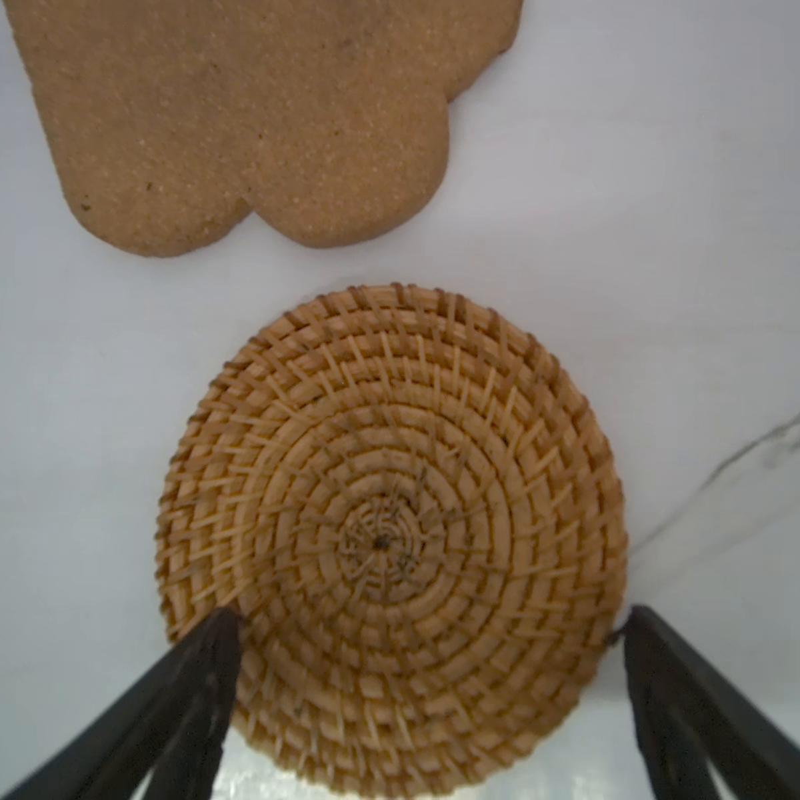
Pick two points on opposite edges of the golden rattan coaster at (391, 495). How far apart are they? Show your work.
True size ~ 10.4 cm
Edges: (250, 341), (538, 740)
Size in the image = sqrt((538 - 250)**2 + (740 - 341)**2) = 492 px
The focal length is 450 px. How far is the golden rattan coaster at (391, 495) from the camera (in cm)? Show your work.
Distance = focal length * true size / size in the image = 450 * 10.4 / 492 = 9.5 cm
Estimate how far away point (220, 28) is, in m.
0.104
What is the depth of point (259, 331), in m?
0.103
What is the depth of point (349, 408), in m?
0.100
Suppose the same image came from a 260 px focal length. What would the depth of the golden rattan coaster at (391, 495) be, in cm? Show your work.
Distance = focal length * true size / size in the image = 260 * 10.4 / 492 = 5.5 cm
